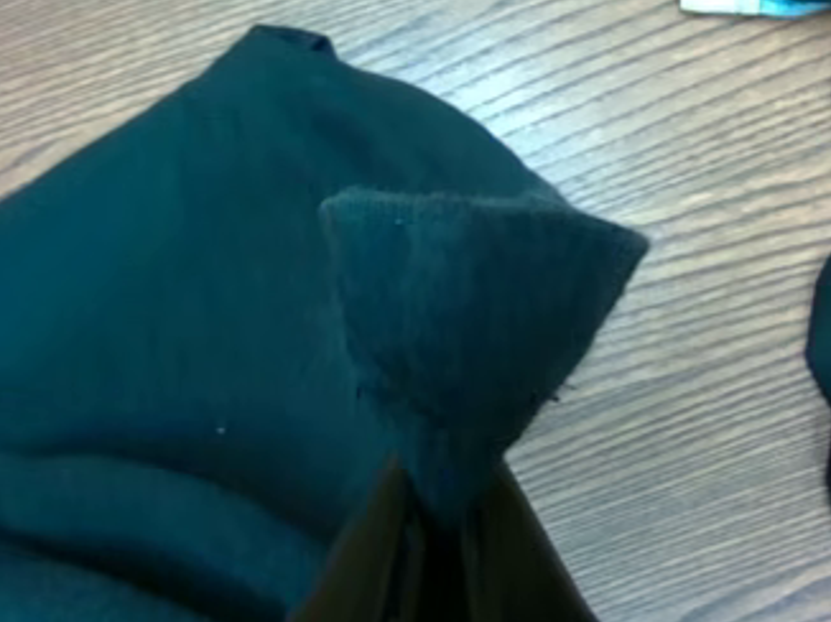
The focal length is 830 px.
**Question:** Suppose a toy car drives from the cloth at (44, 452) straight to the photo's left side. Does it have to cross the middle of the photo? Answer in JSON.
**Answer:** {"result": "no"}

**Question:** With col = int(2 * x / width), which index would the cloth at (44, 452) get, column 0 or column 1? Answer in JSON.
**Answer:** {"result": "column 0"}

